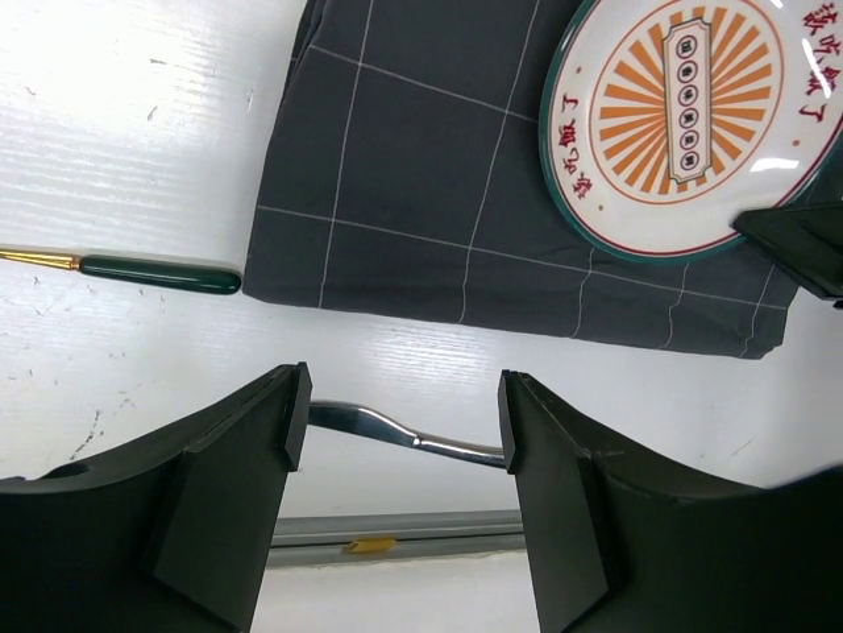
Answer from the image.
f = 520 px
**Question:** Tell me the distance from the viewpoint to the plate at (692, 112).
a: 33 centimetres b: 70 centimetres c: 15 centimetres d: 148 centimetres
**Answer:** a

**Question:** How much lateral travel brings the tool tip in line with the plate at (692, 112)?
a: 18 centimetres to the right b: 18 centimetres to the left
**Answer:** a

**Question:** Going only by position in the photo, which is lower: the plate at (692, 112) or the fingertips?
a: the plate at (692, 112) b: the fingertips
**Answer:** b

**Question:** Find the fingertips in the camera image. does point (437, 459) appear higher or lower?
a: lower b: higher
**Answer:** a

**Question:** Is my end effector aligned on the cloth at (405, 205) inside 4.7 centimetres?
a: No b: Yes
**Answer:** a

